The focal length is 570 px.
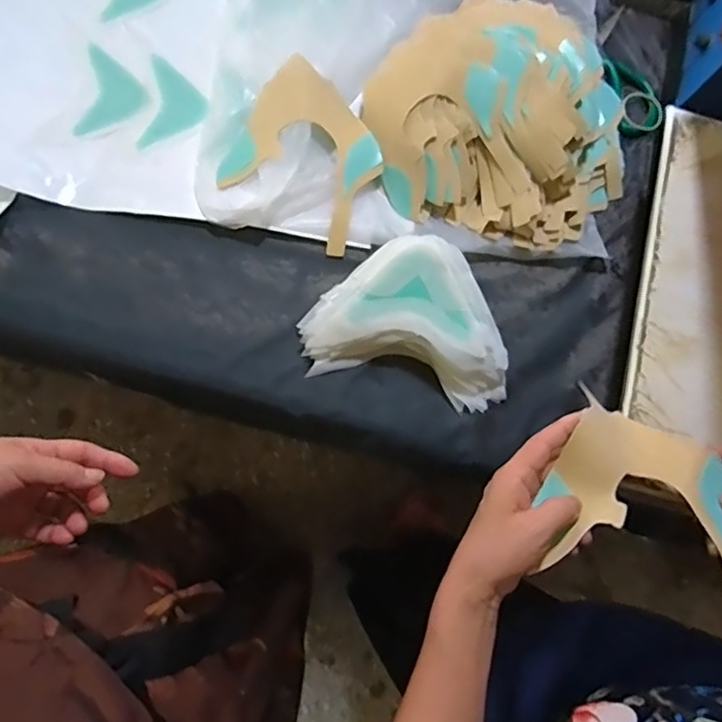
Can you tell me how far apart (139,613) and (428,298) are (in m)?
0.38

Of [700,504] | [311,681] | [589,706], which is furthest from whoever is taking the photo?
[311,681]

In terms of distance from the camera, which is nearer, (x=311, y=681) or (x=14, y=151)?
(x=14, y=151)

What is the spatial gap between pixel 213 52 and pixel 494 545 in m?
0.63

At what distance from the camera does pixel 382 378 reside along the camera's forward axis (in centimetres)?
62.8

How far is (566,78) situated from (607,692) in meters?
0.57

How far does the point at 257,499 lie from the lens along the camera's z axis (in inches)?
52.01

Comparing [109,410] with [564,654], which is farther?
[109,410]

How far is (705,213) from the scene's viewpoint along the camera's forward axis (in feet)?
1.81

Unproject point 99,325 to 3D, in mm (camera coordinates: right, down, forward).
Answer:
(-282, -38, 610)

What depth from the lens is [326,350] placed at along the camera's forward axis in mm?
604

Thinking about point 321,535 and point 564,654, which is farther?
point 321,535

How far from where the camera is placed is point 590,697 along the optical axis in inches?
15.39

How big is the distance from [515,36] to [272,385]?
0.44 metres

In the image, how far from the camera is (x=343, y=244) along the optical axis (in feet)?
2.10

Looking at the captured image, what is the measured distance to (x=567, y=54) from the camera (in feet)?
2.00

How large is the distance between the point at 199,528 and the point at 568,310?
585mm

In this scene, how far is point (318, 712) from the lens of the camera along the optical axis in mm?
1277

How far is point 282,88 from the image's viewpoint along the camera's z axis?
0.63 m

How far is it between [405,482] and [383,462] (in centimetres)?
8.2

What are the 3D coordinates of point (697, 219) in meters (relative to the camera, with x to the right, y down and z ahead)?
(0.319, -0.134, 0.549)

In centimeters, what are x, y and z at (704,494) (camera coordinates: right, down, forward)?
(26.2, 10.2, 44.1)

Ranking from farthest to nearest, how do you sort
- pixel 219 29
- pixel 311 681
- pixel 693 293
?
pixel 311 681 > pixel 219 29 > pixel 693 293
